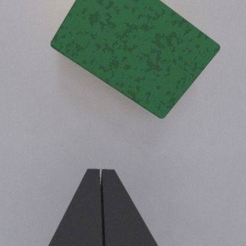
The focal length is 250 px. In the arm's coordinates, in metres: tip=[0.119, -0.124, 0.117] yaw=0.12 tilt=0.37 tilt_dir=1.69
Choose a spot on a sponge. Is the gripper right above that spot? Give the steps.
Sponge: at (133, 40)
Spot straight below the gripper: (95, 104)
Gap right in the picture ≈ 0.022 m
Gap up in the picture ≈ 0.055 m
Picture right, in the arm's axes = (cos(yaw), sin(yaw)) = (cos(0.12), sin(0.12)) = (0.993, 0.120)
Picture up, in the arm's axes = (-sin(yaw), cos(yaw)) = (-0.120, 0.993)
Move = gap right · picture right + gap up · picture up = 0.022 · (0.993, 0.120) + 0.055 · (-0.120, 0.993) = (0.015, 0.057) m
Target = tip + move = (0.119, -0.124) + (0.015, 0.057) = (0.134, -0.067) m
Distance to move = √(0.015² + 0.057²) = 0.059 m
Lined up (within 0.02 m)? 0.059 ≥ 0.02, so no
